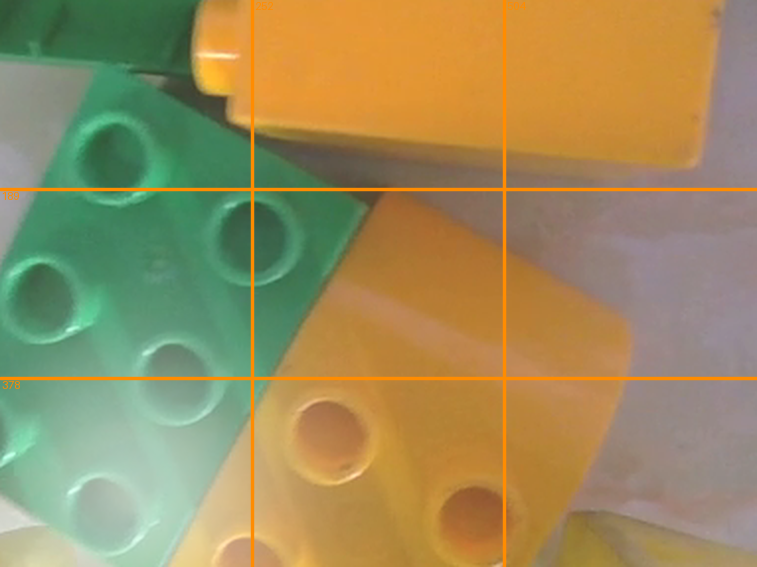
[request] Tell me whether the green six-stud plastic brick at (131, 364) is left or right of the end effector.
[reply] left
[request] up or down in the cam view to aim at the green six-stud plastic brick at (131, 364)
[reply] up
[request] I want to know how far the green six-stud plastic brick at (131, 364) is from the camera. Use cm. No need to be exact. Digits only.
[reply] 8
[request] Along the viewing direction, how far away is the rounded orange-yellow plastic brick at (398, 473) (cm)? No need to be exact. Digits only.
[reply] 8
